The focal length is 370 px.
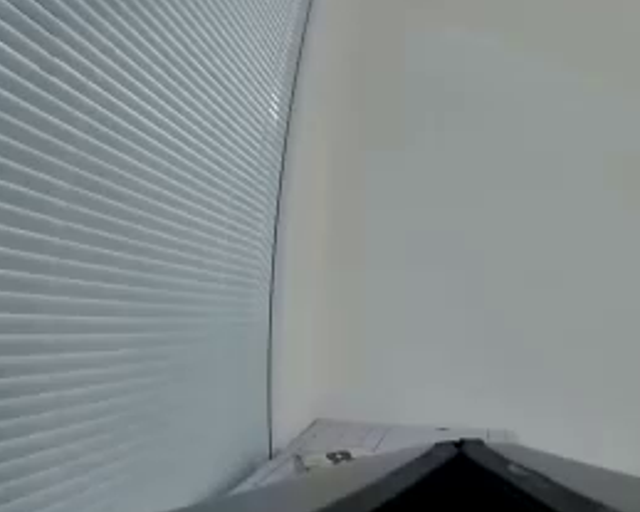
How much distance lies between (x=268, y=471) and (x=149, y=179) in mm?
629

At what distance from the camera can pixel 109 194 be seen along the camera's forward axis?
534mm

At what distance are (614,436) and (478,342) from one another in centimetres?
53.8

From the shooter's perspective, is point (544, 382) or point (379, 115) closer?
point (544, 382)

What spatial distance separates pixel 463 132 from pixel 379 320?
0.658 metres

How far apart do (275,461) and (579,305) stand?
0.940 meters

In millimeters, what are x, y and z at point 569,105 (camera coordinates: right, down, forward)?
(786, -520, 989)

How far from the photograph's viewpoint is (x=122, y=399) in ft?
1.784

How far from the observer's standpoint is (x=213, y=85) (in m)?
0.728

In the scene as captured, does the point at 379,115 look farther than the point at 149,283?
Yes

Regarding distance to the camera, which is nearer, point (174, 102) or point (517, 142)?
point (174, 102)

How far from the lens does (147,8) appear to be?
1.771ft

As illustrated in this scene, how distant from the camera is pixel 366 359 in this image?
1.115 metres

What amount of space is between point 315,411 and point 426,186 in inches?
30.87

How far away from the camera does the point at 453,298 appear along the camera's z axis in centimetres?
104.9

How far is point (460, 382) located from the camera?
100.9cm

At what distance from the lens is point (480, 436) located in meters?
0.938

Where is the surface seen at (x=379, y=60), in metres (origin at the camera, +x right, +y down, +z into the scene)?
(0.176, -0.693, 1.237)

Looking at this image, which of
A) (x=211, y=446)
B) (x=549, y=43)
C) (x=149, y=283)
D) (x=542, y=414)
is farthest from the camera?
(x=549, y=43)

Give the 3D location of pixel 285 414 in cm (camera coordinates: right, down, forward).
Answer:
(-10.4, 40.6, 95.5)

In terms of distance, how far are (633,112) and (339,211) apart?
1.061 meters

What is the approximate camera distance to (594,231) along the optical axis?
920mm

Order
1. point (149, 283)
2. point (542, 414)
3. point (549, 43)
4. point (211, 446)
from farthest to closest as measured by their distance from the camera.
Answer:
point (549, 43) → point (542, 414) → point (211, 446) → point (149, 283)
